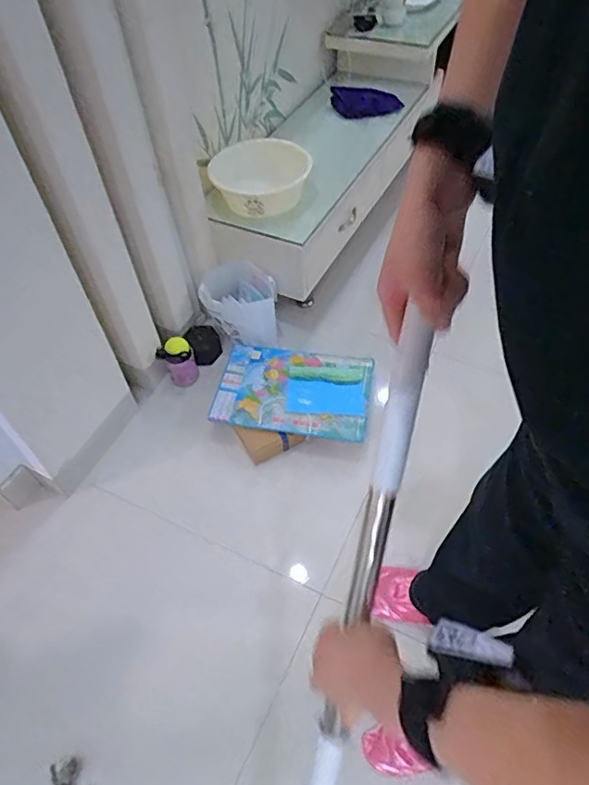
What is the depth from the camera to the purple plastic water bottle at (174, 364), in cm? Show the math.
Opposite edges: (166, 339), (194, 383)
Actual size across the line of sight ~ 14.5 cm
Size in the image = sqrt((194 - 166)**2 + (383 - 339)**2) = 52 px
Focal length ~ 540 px
Depth = focal length * actual size / size in the image = 540 * 14.5 / 52 = 150.6 cm
